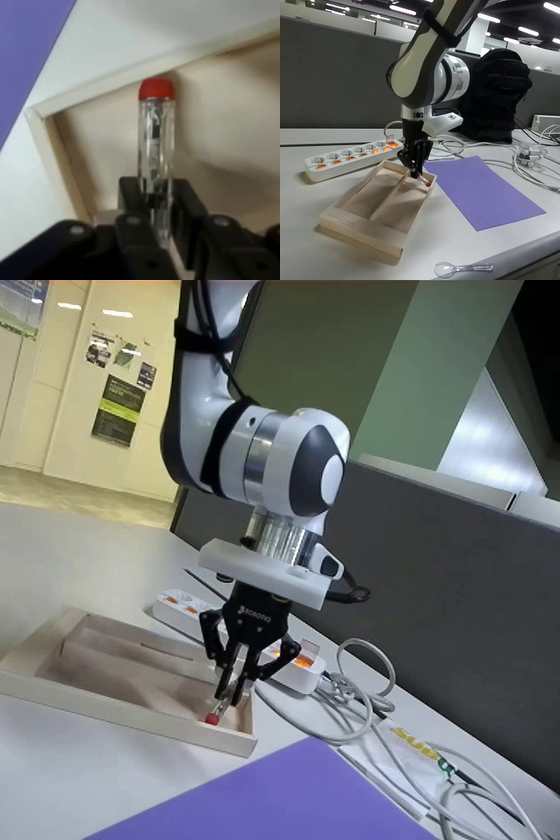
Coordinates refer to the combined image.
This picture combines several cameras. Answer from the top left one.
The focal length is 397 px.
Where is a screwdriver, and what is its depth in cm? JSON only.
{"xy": [156, 131], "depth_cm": 17.0}
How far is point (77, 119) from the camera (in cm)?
20.0
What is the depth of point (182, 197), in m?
0.150
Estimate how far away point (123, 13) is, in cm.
18.9
